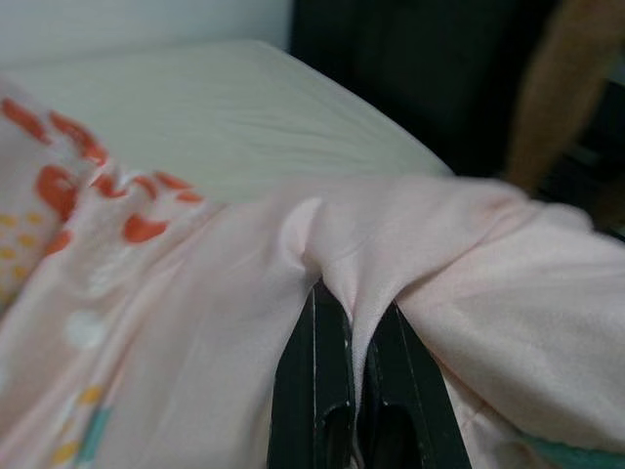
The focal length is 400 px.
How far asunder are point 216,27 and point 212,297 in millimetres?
910

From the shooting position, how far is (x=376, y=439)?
0.072 m

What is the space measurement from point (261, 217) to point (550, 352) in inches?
4.30

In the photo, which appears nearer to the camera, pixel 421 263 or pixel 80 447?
pixel 421 263

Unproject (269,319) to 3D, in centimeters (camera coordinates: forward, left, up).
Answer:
(11.3, 1.2, -2.6)

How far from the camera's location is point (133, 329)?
0.515 ft

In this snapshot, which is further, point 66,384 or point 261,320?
point 66,384

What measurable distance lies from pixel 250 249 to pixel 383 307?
2.99 inches

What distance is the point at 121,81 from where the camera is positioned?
0.910 meters

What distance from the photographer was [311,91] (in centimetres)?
88.8

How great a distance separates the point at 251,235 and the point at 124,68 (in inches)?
36.41

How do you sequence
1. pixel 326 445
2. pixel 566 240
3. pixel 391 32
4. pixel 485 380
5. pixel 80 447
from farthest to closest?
1. pixel 391 32
2. pixel 80 447
3. pixel 566 240
4. pixel 485 380
5. pixel 326 445

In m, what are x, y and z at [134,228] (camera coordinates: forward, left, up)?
(0.197, 0.088, 0.001)

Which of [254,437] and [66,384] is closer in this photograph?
[254,437]

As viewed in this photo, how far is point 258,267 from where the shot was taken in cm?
13.2

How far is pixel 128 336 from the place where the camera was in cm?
15.5

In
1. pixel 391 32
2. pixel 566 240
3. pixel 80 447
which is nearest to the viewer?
pixel 566 240

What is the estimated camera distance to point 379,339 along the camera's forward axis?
0.263ft

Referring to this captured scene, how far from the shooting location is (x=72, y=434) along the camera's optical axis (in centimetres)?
13.3

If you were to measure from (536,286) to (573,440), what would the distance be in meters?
0.036

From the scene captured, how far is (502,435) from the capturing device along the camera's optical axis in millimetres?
85

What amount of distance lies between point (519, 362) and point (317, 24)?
1.058 m

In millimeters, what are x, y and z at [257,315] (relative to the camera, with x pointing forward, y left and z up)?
(118, 16, -25)
